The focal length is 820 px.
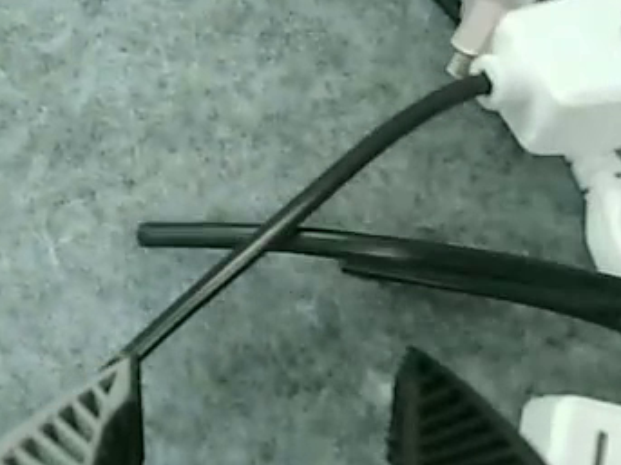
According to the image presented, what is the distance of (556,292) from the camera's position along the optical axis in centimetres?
16.7

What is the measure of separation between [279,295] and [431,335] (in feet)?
0.111

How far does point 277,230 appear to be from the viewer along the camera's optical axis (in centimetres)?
16.1

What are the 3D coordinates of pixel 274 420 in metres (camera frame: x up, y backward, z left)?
(-0.039, -0.171, 0.008)

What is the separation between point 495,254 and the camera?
165mm

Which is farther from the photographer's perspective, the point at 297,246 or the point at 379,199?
the point at 379,199

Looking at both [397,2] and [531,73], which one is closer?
[531,73]

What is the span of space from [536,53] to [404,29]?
4.0 cm

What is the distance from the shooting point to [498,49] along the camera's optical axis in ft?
0.565

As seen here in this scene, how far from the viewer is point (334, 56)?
0.640ft

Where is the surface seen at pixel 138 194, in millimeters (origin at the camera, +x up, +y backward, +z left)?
(9, -180, 38)

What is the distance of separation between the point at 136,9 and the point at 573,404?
0.128 metres

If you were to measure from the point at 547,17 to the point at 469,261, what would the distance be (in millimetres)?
54

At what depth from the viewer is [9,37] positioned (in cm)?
18.6

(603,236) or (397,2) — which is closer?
(603,236)

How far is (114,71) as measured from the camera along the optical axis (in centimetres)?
18.7

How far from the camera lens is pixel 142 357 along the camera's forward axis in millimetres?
163

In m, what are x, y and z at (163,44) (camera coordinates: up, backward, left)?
(0.044, -0.191, 0.035)

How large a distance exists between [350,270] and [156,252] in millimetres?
43

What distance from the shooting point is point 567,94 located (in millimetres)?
166

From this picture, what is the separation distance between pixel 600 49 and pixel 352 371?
8.3cm
